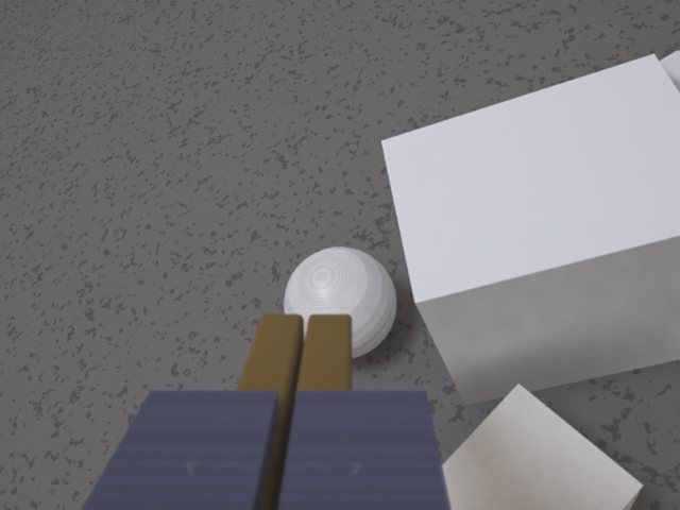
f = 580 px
When pixel x=592, y=308 and the ball at x=344, y=292 are compared by camera distance, the farther is the ball at x=344, y=292.
The z-distance from the camera to pixel x=465, y=60 is 323 millimeters.
Depth comparison of pixel x=39, y=145 and the cube at x=533, y=464: the farther is pixel x=39, y=145.
The estimated depth of the block at x=547, y=232 from the camera is 151 millimeters.
Measured point to point, the ball at x=344, y=292 and the block at x=547, y=232 are 88 millimeters apart.
From the camera's viewpoint, the closer of pixel x=582, y=191 and pixel x=659, y=31 is pixel x=582, y=191.
